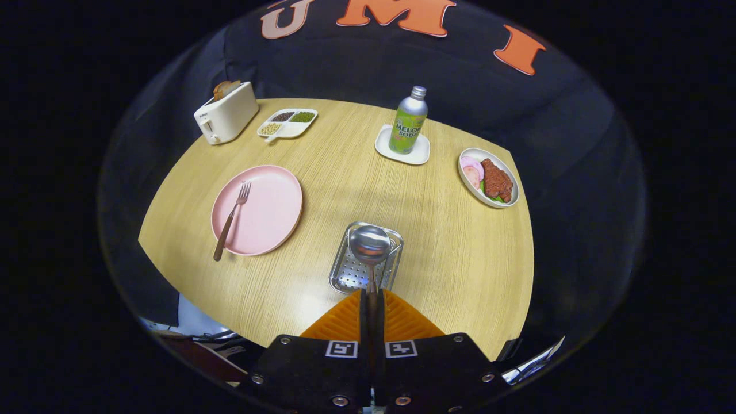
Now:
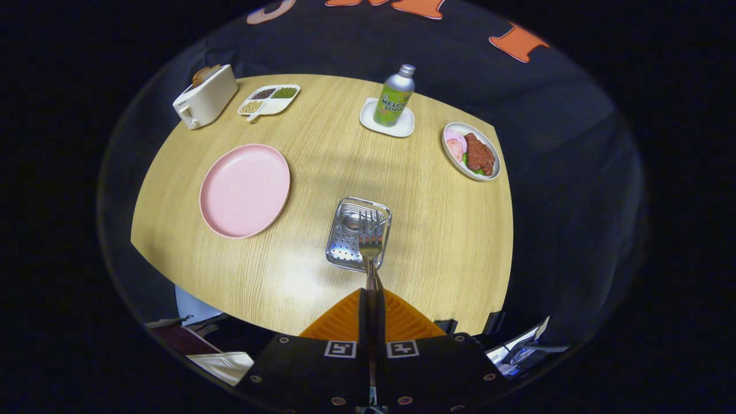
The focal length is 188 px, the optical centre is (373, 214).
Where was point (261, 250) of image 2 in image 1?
[267, 270]
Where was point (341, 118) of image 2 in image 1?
[358, 145]
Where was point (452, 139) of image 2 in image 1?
[468, 166]
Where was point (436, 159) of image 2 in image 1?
[452, 187]
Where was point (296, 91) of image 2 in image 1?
[314, 116]
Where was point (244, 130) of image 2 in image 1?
[262, 151]
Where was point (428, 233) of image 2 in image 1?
[443, 263]
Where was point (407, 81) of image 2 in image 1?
[419, 104]
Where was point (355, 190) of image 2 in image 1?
[369, 217]
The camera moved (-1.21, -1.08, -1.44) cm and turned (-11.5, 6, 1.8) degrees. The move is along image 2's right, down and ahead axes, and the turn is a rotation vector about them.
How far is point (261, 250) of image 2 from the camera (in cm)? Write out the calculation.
Match in image 1: (267, 270)
Lens distortion: too large to triangulate
Depth ≈ 28.6 cm
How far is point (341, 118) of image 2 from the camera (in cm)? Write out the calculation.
Match in image 1: (358, 145)
Lens distortion: too large to triangulate
Depth ≈ 39.1 cm
